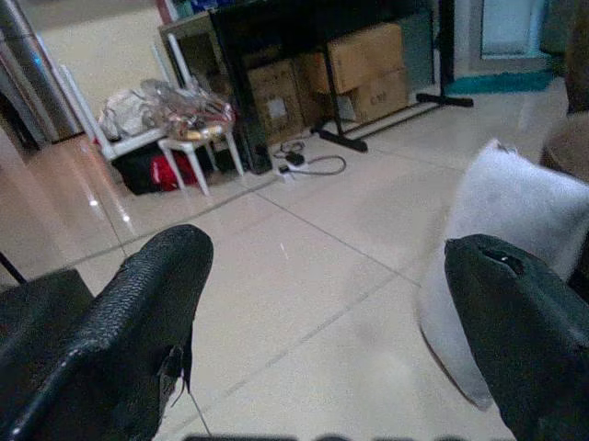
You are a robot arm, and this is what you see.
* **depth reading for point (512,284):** 73 millimeters.
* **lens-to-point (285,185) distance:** 1559 millimeters.
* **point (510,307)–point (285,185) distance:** 1498 millimeters.
